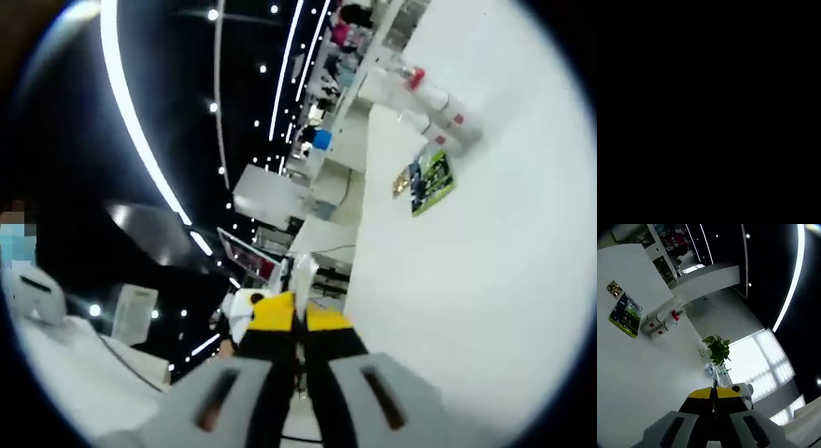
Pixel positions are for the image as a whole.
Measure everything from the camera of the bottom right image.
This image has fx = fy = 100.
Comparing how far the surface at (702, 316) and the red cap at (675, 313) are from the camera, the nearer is the red cap at (675, 313).
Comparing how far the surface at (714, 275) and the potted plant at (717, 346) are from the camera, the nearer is the potted plant at (717, 346).
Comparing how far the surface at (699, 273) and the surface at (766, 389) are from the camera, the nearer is the surface at (766, 389).
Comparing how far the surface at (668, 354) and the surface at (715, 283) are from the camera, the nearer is the surface at (668, 354).
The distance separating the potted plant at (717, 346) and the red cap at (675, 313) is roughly 0.85m.
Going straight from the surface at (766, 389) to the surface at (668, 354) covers 2.58m.
